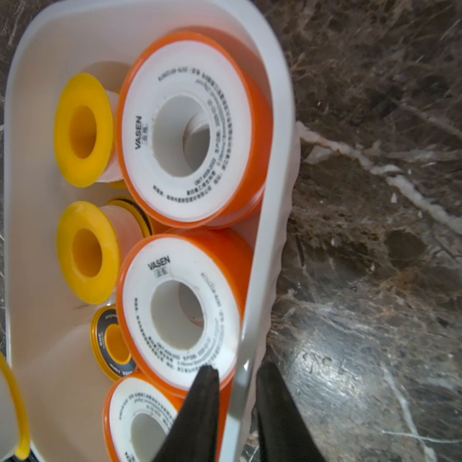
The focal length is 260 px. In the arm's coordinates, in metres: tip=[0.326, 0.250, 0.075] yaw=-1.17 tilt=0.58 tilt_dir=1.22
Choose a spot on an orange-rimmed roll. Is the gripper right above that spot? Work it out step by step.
Orange-rimmed roll: pixel (167, 138)
Where the gripper would land: (238, 377)
Gap right in the picture ≈ -0.044 m
Gap up in the picture ≈ 0.087 m
Picture right, in the arm's axes = (cos(yaw), sin(yaw)) = (cos(-1.17), sin(-1.17)) = (0.390, -0.921)
Picture up, in the arm's axes = (-sin(yaw), cos(yaw)) = (0.921, 0.390)
Move = gap right × picture right + gap up × picture up = -0.044 × (0.390, -0.921) + 0.087 × (0.921, 0.390) = (0.063, 0.074) m
Goal = tip + move = (0.326, 0.250) + (0.063, 0.074) = (0.389, 0.324) m
Distance to move = √(0.063² + 0.074²) = 0.097 m
Lined up (within 0.02 m)? 0.097 ≥ 0.02, so no
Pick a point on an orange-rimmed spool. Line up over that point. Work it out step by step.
Orange-rimmed spool: pixel (121, 427)
Where the gripper would land: (238, 377)
Gap right in the picture ≈ -0.079 m
Gap up in the picture ≈ -0.059 m
Picture right, in the arm's axes = (cos(yaw), sin(yaw)) = (cos(-1.17), sin(-1.17)) = (0.390, -0.921)
Picture up, in the arm's axes = (-sin(yaw), cos(yaw)) = (0.921, 0.390)
Move = gap right × picture right + gap up × picture up = -0.079 × (0.390, -0.921) + (-0.059) × (0.921, 0.390) = (-0.085, 0.050) m
Goal = tip + move = (0.326, 0.250) + (-0.085, 0.050) = (0.241, 0.300) m
Distance to move = √((-0.085)² + 0.050²) = 0.099 m
Lined up to begin with (within 0.02 m)? 0.099 ≥ 0.02, so no
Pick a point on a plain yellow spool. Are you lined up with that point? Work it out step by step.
Plain yellow spool: pixel (85, 141)
Where the gripper would land: (238, 377)
Gap right in the picture ≈ -0.109 m
Gap up in the picture ≈ 0.093 m
Picture right, in the arm's axes = (cos(yaw), sin(yaw)) = (cos(-1.17), sin(-1.17)) = (0.390, -0.921)
Picture up, in the arm's axes = (-sin(yaw), cos(yaw)) = (0.921, 0.390)
Move = gap right × picture right + gap up × picture up = -0.109 × (0.390, -0.921) + 0.093 × (0.921, 0.390) = (0.043, 0.137) m
Goal = tip + move = (0.326, 0.250) + (0.043, 0.137) = (0.369, 0.387) m
Distance to move = √(0.043² + 0.137²) = 0.144 m
Lined up (within 0.02 m)? 0.144 ≥ 0.02, so no
